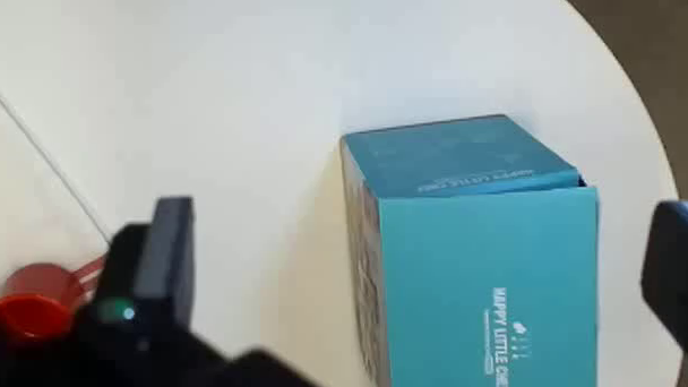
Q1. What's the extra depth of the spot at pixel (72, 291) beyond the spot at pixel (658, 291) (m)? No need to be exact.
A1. 0.56

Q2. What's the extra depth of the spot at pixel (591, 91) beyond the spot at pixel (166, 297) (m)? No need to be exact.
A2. 0.66

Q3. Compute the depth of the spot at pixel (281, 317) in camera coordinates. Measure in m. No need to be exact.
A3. 0.81

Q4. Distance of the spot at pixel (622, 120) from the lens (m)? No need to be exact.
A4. 0.80

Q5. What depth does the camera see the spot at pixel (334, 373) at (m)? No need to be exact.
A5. 0.84

